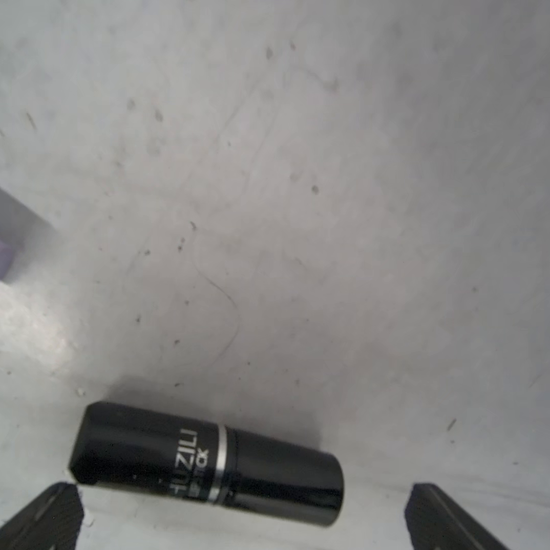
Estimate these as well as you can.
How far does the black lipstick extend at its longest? Approx. 7.5 cm
